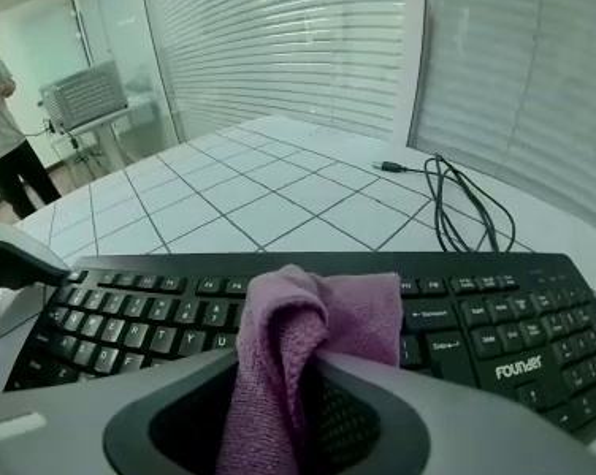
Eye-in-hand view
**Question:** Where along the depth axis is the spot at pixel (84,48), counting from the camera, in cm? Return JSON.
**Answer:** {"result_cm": 205.6}

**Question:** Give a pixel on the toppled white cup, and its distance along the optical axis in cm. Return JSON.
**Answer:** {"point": null, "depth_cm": null}

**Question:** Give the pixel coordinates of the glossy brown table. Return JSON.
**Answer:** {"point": null}

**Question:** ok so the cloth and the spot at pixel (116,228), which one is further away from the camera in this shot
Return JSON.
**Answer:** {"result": "spot at pixel (116,228)"}

